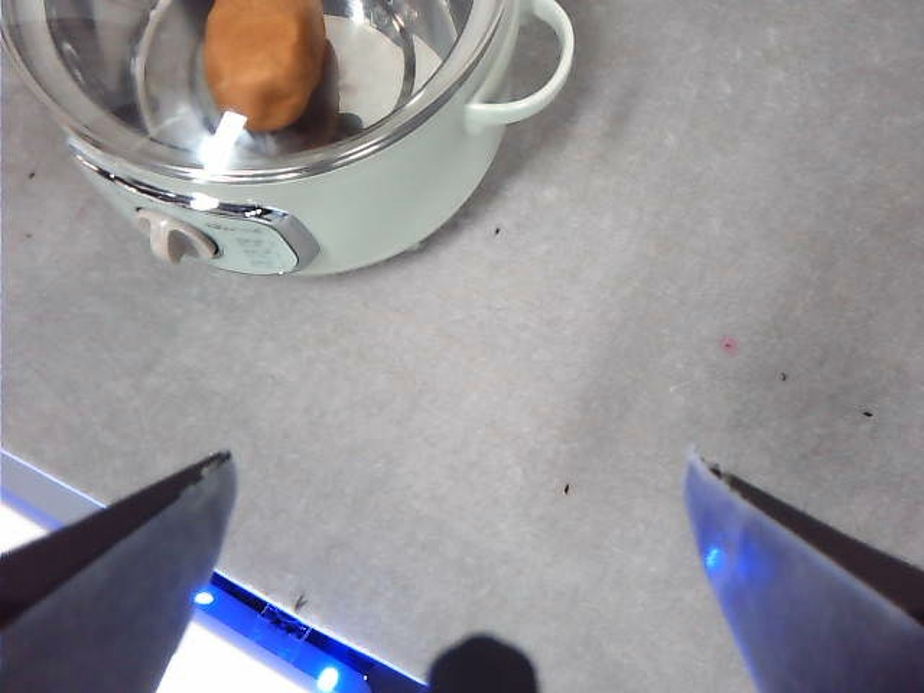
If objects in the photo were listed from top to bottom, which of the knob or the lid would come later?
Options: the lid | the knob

the knob

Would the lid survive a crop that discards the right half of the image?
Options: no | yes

yes

